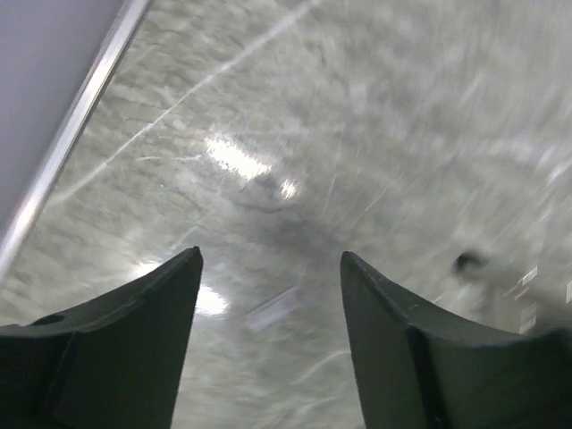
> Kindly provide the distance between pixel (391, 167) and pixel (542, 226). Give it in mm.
Pixel (391, 167) and pixel (542, 226) sit about 132 mm from each other.
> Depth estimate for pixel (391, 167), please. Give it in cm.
Seen from the camera, pixel (391, 167) lies at a depth of 26.1 cm.
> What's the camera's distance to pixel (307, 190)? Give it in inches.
Measured from the camera, pixel (307, 190) is 10.2 in away.
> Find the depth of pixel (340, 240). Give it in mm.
From the lens, pixel (340, 240) is about 263 mm away.
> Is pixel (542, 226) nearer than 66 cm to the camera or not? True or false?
True
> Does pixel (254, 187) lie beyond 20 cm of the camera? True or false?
True
